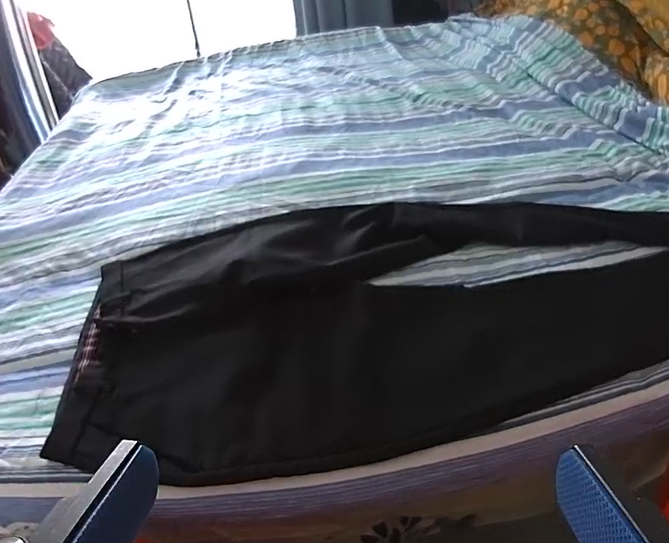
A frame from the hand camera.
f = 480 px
Query: how far away is the orange patterned quilt from the camera in this shot
Answer in centimetres. (Use "missing" if it's out of view.)
Result: 102.5 cm.
Query: How far apart, point to point, are the spot at <29, 186> and the spot at <512, 309> (centimetres)?
Result: 102.3 cm.
